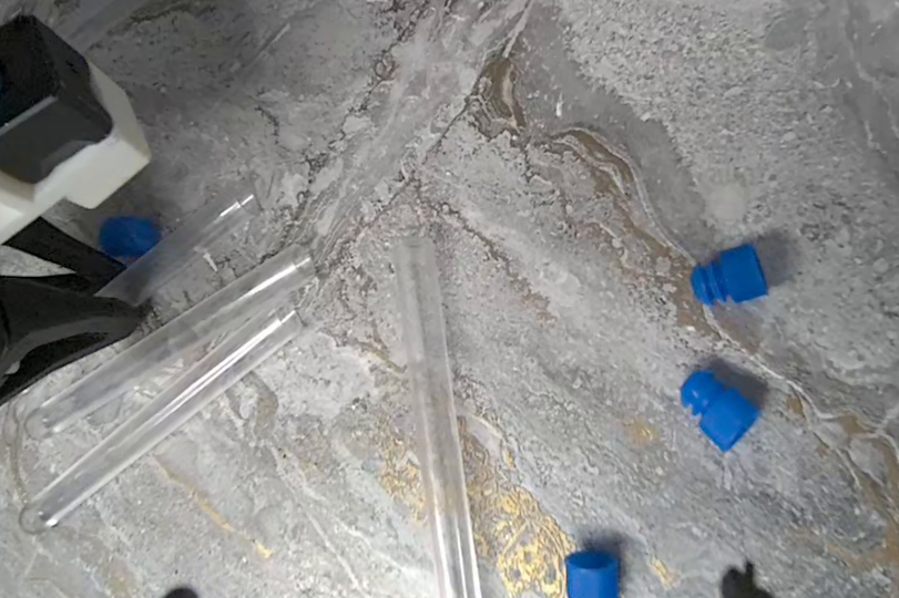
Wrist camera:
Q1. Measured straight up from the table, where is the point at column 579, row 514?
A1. approximately 0.000 meters

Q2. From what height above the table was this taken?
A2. approximately 0.249 meters

